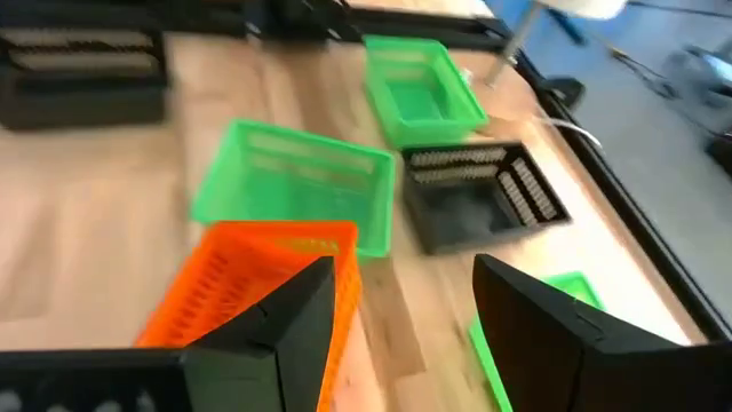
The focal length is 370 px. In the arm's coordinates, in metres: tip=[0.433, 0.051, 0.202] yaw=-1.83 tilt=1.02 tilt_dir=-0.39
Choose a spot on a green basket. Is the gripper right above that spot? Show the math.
Green basket: pixel (288, 175)
Where the gripper would land: (326, 399)
Error right in the image ≈ -0.055 m
Error up in the image ≈ 0.193 m
Image right, in the arm's axes = (cos(yaw), sin(yaw)) = (cos(-1.83), sin(-1.83)) = (-0.256, -0.967)
Image up, in the arm's axes = (-sin(yaw), cos(yaw)) = (0.967, -0.256)
Move = error right × image right + error up × image up = -0.055 × (-0.256, -0.967) + 0.193 × (0.967, -0.256) = (0.201, 0.004) m
Target = tip + move = (0.433, 0.051) + (0.201, 0.004) = (0.634, 0.055) m
Distance to move = √(0.201² + 0.004²) = 0.201 m
Lined up (within 0.02 m)? 0.201 ≥ 0.02, so no
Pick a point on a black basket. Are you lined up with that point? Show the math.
Black basket: pixel (482, 199)
Where the gripper would land: (326, 399)
Error right in the image ≈ 0.159 m
Error up in the image ≈ 0.212 m
Image right, in the arm's axes = (cos(yaw), sin(yaw)) = (cos(-1.83), sin(-1.83)) = (-0.256, -0.967)
Image up, in the arm's axes = (-sin(yaw), cos(yaw)) = (0.967, -0.256)
Move = error right × image right + error up × image up = 0.159 × (-0.256, -0.967) + 0.212 × (0.967, -0.256) = (0.164, -0.208) m
Target = tip + move = (0.433, 0.051) + (0.164, -0.208) = (0.597, -0.157) m
Distance to move = √(0.164² + (-0.208)²) = 0.265 m
Lined up (within 0.02 m)? 0.265 ≥ 0.02, so no
